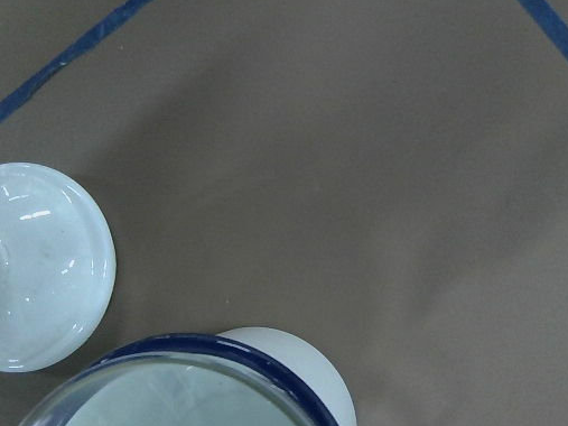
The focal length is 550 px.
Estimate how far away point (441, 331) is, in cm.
25.2
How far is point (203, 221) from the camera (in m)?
0.268
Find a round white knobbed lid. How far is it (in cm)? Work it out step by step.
Position in the image: (26, 269)
Edges: (31, 164), (31, 371)
Span in pixels = 371 - 164 = 207 px
Physical span ≈ 9.9 cm
Depth = focal length × physical span / span in pixels = 550 × 9.9 / 207 = 26.3 cm
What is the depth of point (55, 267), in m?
0.257
